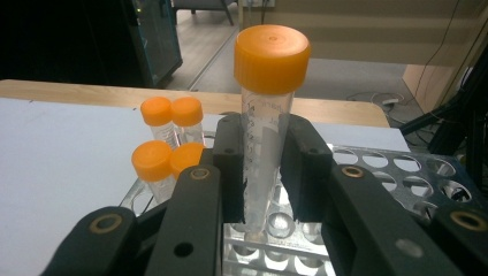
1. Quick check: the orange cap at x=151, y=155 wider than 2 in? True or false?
false
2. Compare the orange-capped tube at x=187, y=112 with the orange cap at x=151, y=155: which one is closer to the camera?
orange cap
